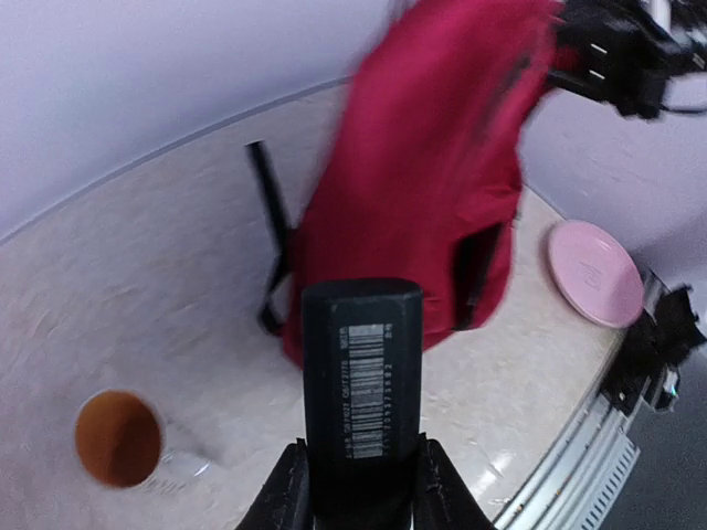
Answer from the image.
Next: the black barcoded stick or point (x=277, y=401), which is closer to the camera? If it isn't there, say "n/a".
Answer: the black barcoded stick
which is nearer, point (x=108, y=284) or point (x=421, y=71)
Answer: point (x=421, y=71)
